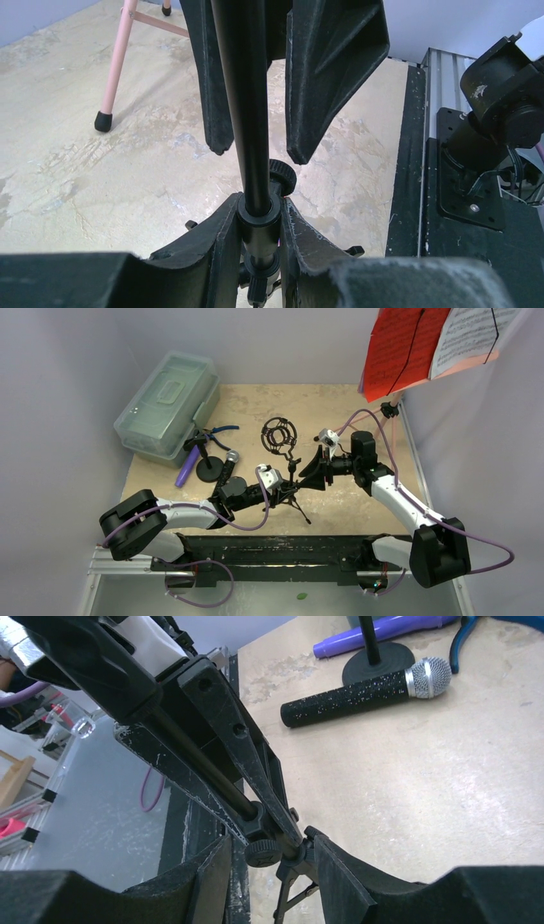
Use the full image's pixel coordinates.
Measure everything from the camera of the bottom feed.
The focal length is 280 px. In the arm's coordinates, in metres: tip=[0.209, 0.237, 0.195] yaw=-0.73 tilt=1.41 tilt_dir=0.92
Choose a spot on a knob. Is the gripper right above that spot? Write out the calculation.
Knob: pixel (262, 852)
Spot straight below the gripper: (286, 853)
Gap right in the image ≈ -0.012 m
Gap up in the image ≈ 0.000 m
Image right, in the arm's axes = (cos(yaw), sin(yaw)) = (cos(-0.73), sin(-0.73)) = (0.745, -0.667)
Image up, in the arm's axes = (-sin(yaw), cos(yaw)) = (0.667, 0.745)
Move = gap right × image right + gap up × image up = -0.012 × (0.745, -0.667) + 0.000 × (0.667, 0.745) = (-0.009, 0.008) m
Target = tip + move = (0.209, 0.237) + (-0.009, 0.008) = (0.200, 0.245) m
Distance to move = √((-0.009)² + 0.008²) = 0.012 m
Lined up (within 0.02 m)? 0.012 < 0.02, so yes
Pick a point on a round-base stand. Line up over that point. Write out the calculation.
Round-base stand: pixel (374, 664)
Spot straight below the gripper: (286, 853)
Gap right in the image ≈ 0.100 m
Gap up in the image ≈ 0.327 m
Image right, in the arm's axes = (cos(yaw), sin(yaw)) = (cos(-0.73), sin(-0.73)) = (0.745, -0.667)
Image up, in the arm's axes = (-sin(yaw), cos(yaw)) = (0.667, 0.745)
Move = gap right × image right + gap up × image up = 0.100 × (0.745, -0.667) + 0.327 × (0.667, 0.745) = (0.293, 0.177) m
Target = tip + move = (0.209, 0.237) + (0.293, 0.177) = (0.502, 0.414) m
Distance to move = √(0.293² + 0.177²) = 0.342 m
Lined up already (within 0.02 m)? 0.342 ≥ 0.02, so no
